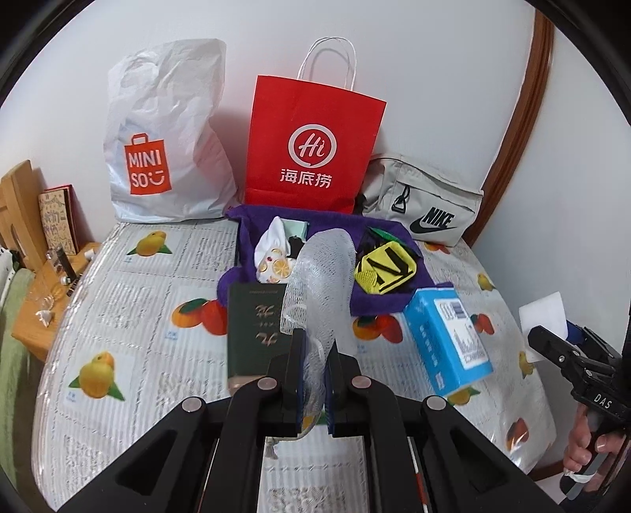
Between point 430,388 and point 413,179, the one that lies farther from the camera is point 413,179.
From where the picture was taken, point 382,347 is about 32.0 cm away.
Of point 264,128 and point 150,95, the one with the larger depth is point 264,128.
The distance from point 382,347 to point 492,163 is 71.3 cm.
Point 492,163 appears at a camera distance of 56.1 cm.
